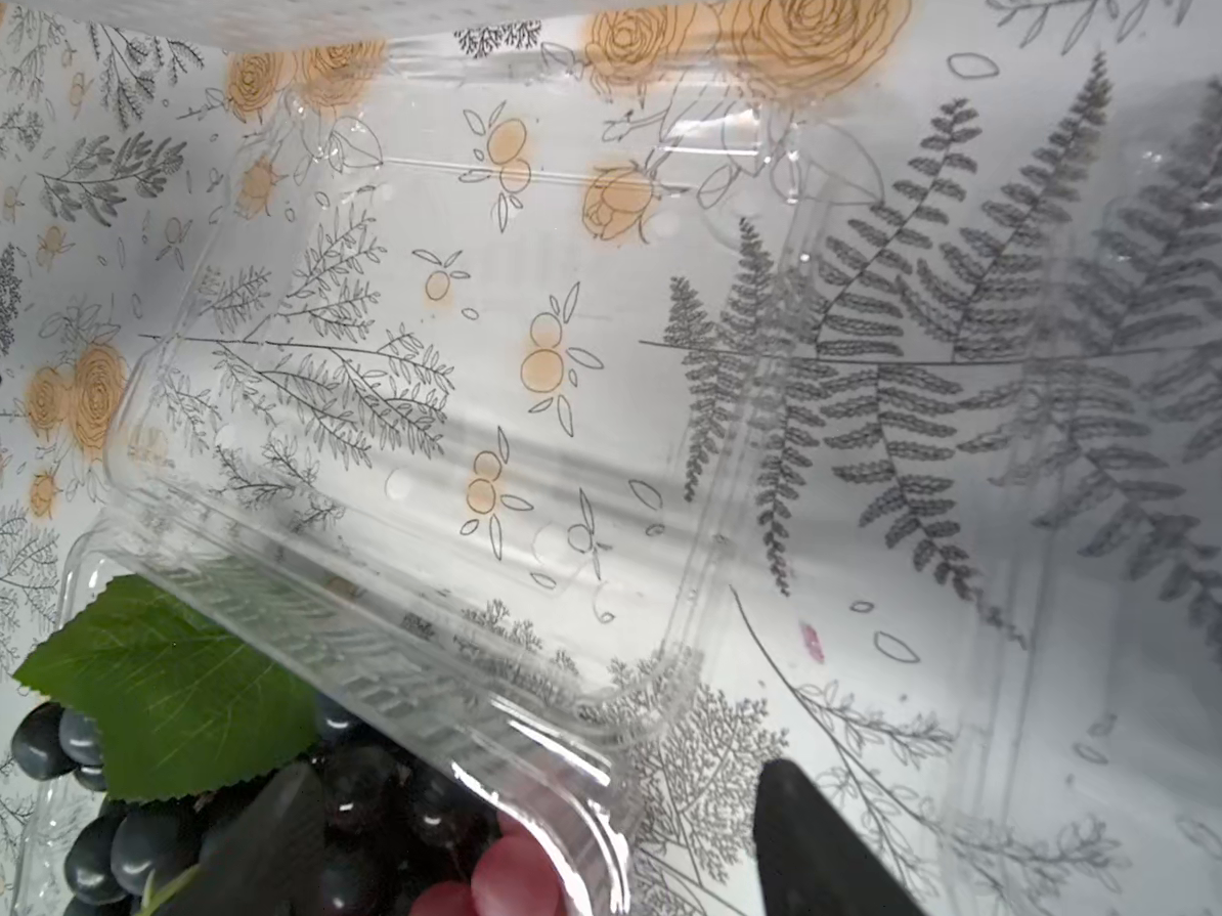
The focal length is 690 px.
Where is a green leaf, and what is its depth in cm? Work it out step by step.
Location: (203, 713)
Edge pixels: (89, 606), (244, 779)
Span in the image = sqrt((244 - 89)**2 + (779 - 606)**2) = 232 px
True span ~ 6.1 cm
Distance from the camera = focal length * true span / span in the image = 690 * 6.1 / 232 = 18.1 cm
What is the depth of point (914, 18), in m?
0.141
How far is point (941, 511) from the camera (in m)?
0.136
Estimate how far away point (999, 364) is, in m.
0.132
